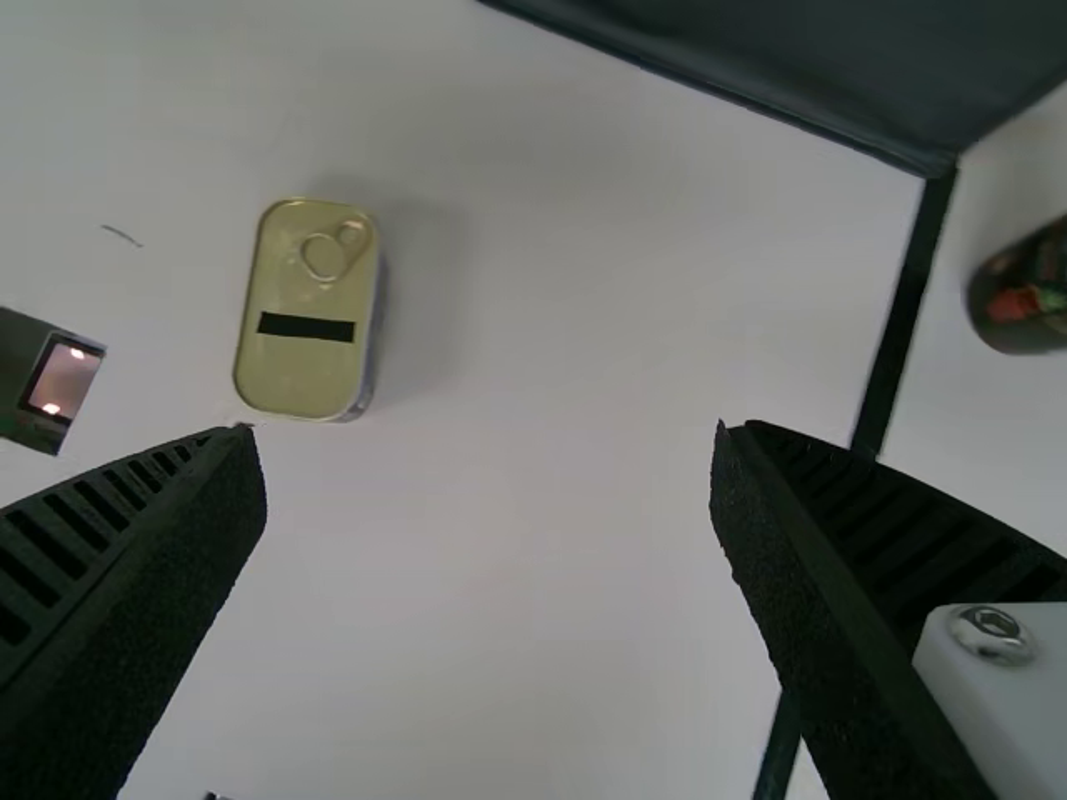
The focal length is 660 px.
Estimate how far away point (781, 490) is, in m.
0.093
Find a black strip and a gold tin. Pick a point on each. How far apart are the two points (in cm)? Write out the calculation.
Black strip: pixel (290, 325), depth: about 29.7 cm
Gold tin: pixel (305, 365), depth: about 29.5 cm
Offset across the image: about 2.0 cm
Depth offset = 29.7 - 29.5 = 0.2 cm
Straight-line distance = sqrt(offset across the image^2 + depth offset^2) = sqrt(2.0^2 + 0.2^2) = 2.0 cm
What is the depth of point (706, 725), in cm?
33.8
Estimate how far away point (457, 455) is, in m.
0.342
